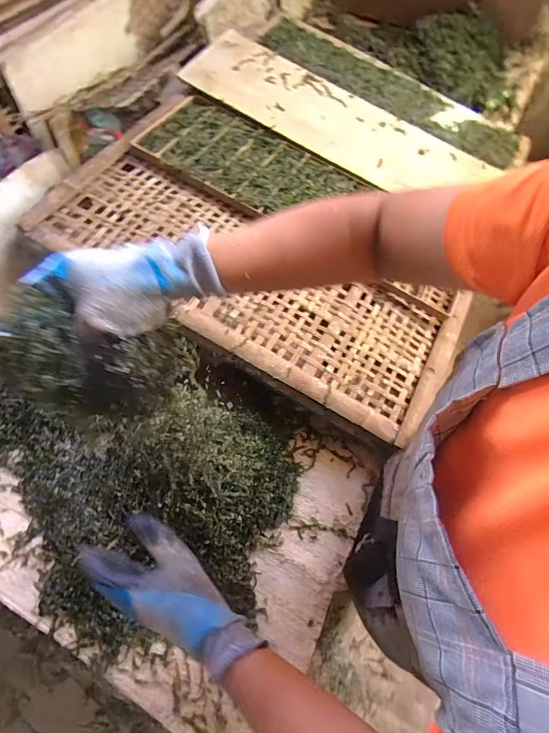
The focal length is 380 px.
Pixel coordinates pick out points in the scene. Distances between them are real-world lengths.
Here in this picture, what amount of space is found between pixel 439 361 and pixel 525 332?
1.588 ft

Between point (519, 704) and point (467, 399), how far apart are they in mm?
145

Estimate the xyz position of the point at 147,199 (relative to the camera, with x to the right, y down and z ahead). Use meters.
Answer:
(-0.244, -0.321, 0.727)

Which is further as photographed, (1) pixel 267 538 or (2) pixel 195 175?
(2) pixel 195 175

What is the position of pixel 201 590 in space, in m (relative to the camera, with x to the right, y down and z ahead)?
(-0.071, 0.216, 0.363)

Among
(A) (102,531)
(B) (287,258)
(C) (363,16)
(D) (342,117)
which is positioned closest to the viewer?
(B) (287,258)

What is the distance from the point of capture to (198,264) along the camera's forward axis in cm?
29.9

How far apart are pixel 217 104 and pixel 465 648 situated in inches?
39.08

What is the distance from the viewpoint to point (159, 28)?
3.135 ft

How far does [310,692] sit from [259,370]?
41.7cm

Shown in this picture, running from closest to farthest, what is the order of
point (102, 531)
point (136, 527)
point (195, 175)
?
point (136, 527), point (102, 531), point (195, 175)

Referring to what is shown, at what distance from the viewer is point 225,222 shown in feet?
2.418

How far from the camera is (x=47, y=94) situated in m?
0.790

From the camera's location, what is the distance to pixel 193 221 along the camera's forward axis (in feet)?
2.383

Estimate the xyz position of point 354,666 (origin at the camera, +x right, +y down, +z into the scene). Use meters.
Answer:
(0.225, 0.839, 1.056)

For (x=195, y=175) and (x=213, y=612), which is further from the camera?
(x=195, y=175)

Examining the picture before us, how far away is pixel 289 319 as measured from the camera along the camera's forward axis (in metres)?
0.670

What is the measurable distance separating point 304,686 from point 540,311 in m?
0.358

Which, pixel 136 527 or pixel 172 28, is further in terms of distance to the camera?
pixel 172 28

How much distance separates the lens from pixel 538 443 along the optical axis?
0.675ft

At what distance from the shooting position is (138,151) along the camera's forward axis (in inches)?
30.23

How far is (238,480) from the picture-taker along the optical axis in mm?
590

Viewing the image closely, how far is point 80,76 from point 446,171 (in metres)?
0.864
